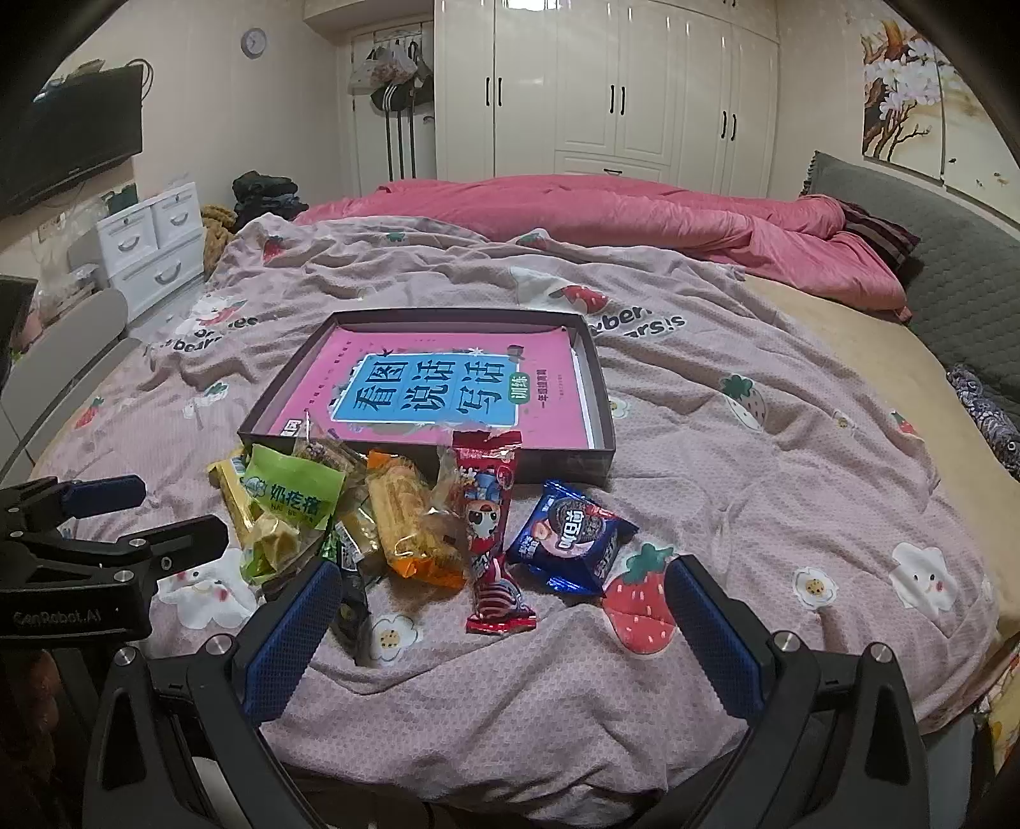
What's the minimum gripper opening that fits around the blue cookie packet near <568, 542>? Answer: about 2.3 inches
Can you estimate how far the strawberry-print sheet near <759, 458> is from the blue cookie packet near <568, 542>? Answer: about 7.8 inches
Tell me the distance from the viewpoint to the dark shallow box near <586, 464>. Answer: about 10.8 inches
